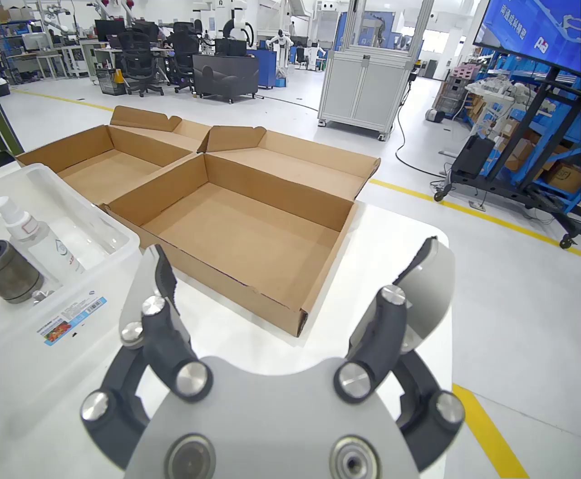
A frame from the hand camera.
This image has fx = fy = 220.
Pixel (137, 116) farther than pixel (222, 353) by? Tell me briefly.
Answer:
It's 0.35 m deeper.
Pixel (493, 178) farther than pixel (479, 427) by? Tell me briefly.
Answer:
It's 0.95 m deeper.
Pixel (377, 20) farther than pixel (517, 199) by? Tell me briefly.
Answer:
It's 0.48 m deeper.
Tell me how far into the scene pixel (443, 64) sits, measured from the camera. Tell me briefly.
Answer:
4.55 m.
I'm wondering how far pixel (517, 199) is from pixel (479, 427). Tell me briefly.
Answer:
That's roughly 1.69 m.
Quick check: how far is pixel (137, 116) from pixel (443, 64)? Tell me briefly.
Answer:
Somewhere around 6.54 m.
